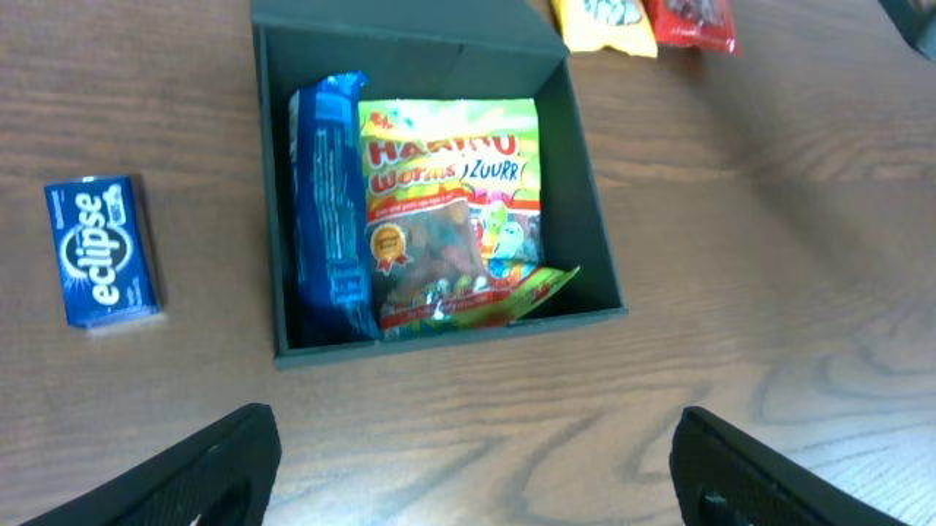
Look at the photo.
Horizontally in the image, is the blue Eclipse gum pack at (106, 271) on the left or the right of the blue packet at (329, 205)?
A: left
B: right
A
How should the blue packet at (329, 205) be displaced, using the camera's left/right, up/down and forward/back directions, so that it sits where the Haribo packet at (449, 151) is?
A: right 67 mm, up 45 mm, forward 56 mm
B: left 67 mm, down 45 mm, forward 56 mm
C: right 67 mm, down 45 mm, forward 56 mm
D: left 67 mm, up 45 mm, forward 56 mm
A
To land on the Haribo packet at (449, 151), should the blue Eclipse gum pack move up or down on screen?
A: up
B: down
A
